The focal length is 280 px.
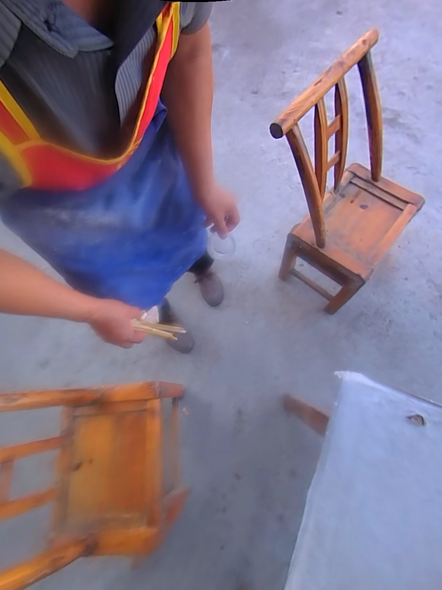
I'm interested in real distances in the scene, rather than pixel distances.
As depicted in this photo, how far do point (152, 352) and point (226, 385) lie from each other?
35.2cm

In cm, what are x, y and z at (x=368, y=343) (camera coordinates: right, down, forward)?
(62.2, 20.4, 117.7)

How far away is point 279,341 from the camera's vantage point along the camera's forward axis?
114.9 centimetres

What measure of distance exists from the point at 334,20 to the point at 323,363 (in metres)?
2.080

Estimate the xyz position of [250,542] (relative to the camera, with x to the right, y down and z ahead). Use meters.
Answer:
(0.099, 0.830, 0.938)

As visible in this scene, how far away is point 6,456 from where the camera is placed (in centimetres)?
61.0

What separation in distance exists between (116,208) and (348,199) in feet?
2.630

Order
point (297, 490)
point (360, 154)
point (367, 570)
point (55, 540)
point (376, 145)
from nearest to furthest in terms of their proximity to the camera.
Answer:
point (367, 570)
point (55, 540)
point (376, 145)
point (297, 490)
point (360, 154)

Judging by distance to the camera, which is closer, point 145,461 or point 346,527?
point 346,527

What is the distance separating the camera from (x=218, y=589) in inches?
35.79

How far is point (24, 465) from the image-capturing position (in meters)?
0.630

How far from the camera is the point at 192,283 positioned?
49.22 inches

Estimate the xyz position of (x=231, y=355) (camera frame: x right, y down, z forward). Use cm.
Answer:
(4.2, 25.3, 117.3)

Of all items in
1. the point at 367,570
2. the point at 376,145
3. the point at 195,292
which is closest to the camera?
the point at 367,570

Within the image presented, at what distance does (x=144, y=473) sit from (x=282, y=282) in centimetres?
88.6

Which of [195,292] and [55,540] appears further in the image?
[195,292]

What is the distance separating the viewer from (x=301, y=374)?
108.5 centimetres

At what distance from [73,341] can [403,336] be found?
1420 mm

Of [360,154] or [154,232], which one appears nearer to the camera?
[154,232]

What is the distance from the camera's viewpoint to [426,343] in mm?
1176

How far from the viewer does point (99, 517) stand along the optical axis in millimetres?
685

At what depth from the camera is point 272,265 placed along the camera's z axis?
4.273ft

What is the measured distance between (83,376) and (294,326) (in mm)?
884
